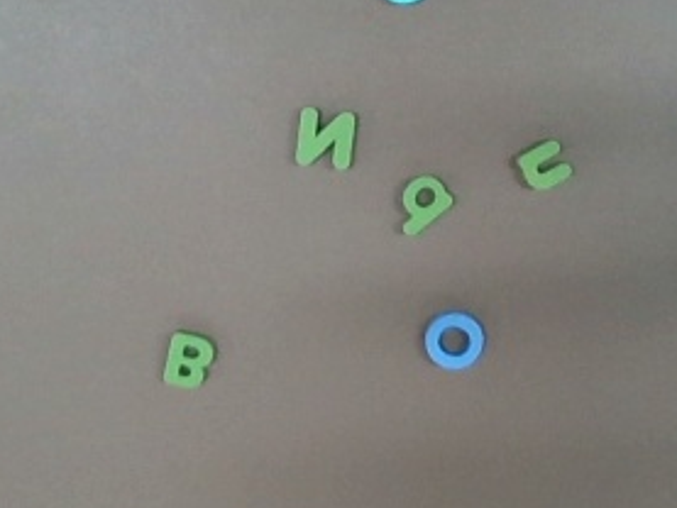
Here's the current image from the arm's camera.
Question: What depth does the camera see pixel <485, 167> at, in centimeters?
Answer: 53.3 cm

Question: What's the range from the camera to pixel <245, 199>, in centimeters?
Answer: 53.2 cm

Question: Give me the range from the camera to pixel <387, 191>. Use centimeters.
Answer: 53.4 cm

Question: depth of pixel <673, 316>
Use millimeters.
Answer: 552 mm

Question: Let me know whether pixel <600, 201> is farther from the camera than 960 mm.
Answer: No

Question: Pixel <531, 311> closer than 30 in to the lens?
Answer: Yes

